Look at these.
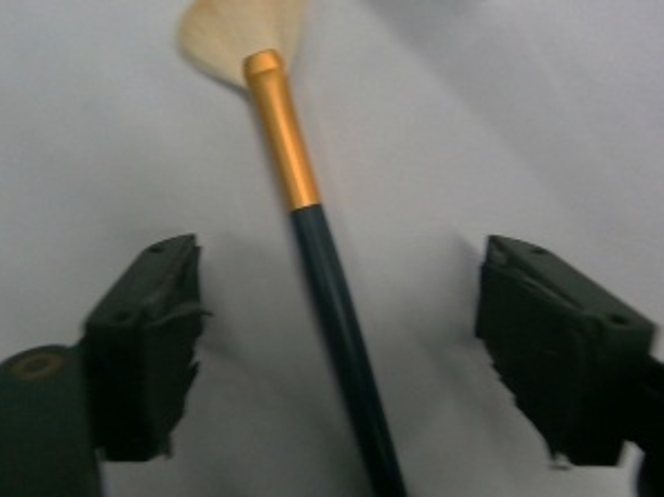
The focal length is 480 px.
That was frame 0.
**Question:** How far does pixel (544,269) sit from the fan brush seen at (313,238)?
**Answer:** Looks like 4.5 cm.

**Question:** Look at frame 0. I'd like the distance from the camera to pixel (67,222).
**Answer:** Pixel (67,222) sits about 10.4 cm away.

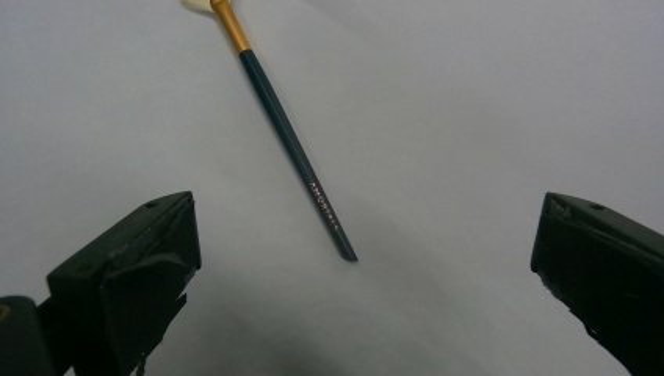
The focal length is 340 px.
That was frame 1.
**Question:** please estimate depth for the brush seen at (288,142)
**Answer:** Looks like 15.5 cm.

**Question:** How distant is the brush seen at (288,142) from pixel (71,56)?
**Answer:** Just about 11.6 cm.

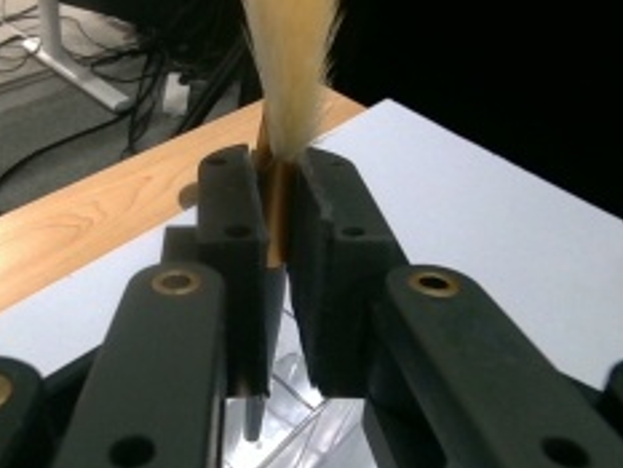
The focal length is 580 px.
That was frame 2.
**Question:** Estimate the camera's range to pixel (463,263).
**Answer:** About 45.5 cm from the camera.

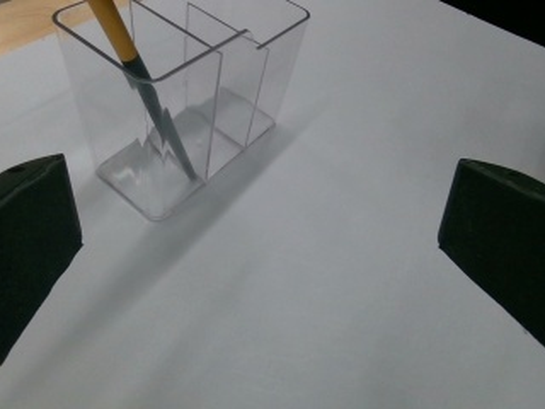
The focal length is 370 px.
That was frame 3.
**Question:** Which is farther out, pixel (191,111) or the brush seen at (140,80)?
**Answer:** Pixel (191,111) is further.

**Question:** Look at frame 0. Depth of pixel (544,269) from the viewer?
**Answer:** Close to 8.0 cm.

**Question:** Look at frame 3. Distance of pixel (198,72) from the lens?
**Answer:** Its depth is about 15.2 cm.

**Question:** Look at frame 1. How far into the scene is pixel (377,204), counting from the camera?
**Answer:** Depth: 15.5 cm.

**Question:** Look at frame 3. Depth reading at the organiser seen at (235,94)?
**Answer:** It's 19.4 cm away.

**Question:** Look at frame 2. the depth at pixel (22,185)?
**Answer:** That's 137.8 cm.

